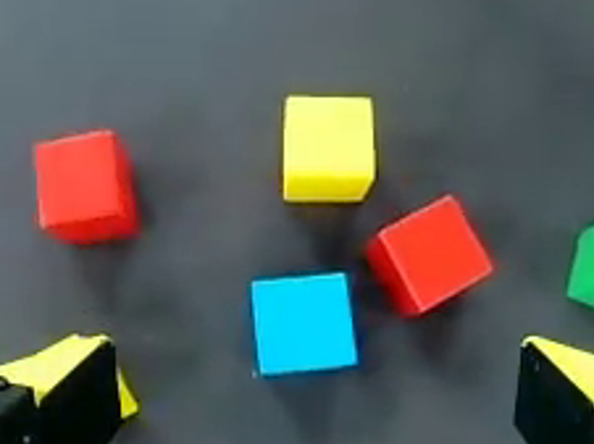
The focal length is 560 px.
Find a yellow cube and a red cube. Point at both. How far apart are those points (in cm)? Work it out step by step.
Yellow cube: pixel (329, 130), depth: about 19.1 cm
Red cube: pixel (429, 256), depth: about 18.1 cm
Gap in the image plane: about 5.4 cm
Depth gap = 19.1 - 18.1 = 1.0 cm
Total distance = sqrt(gap in the image plane^2 + depth gap^2) = sqrt(5.4^2 + 1.0^2) = 5.5 cm
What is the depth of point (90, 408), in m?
0.094
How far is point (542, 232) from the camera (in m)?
0.220
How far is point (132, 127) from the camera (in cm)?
21.5
